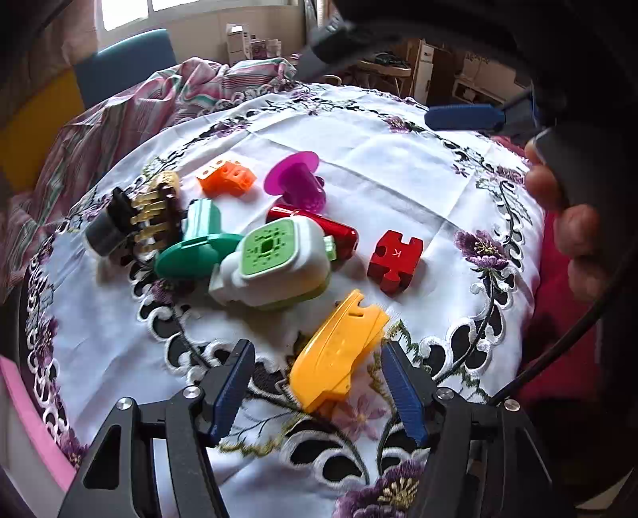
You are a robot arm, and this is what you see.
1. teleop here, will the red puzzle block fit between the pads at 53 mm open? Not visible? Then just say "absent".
yep
